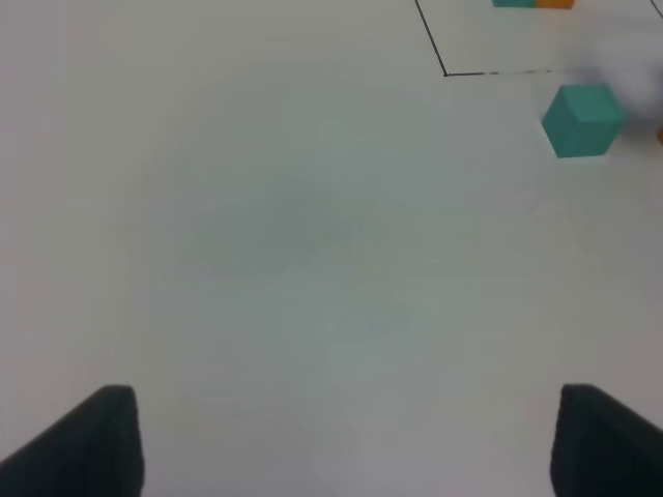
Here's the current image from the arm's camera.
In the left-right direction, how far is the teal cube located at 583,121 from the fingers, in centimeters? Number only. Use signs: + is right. 18.1
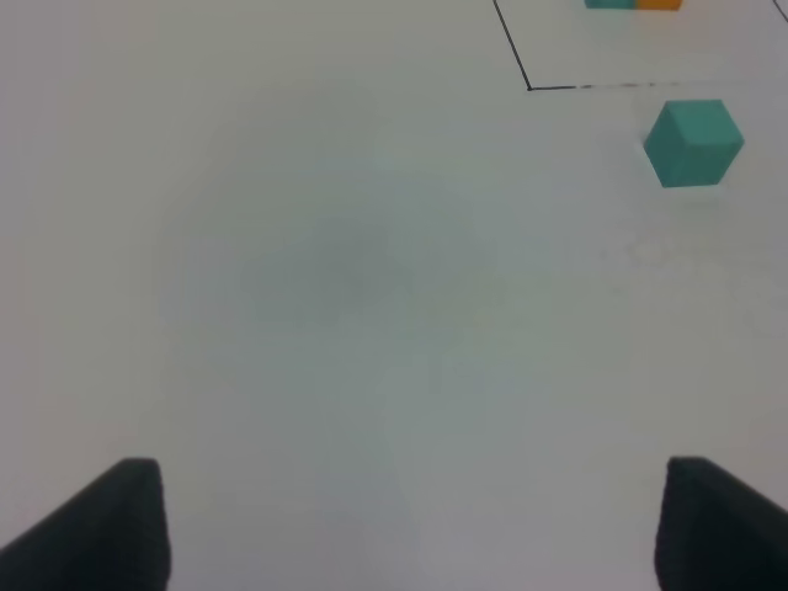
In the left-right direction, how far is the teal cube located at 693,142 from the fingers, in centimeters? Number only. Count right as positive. 18.1
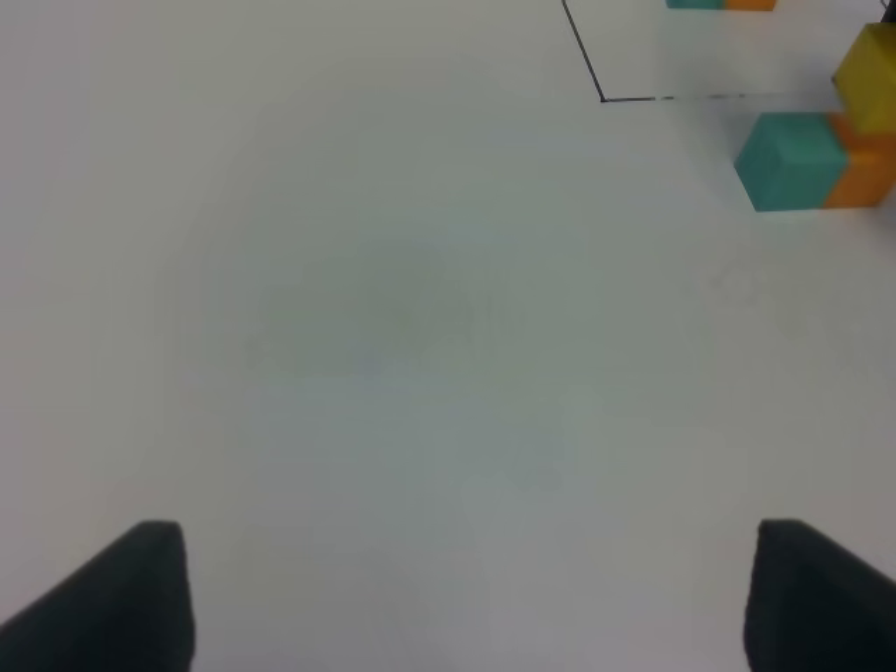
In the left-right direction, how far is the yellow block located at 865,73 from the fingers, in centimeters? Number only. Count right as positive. 21.1
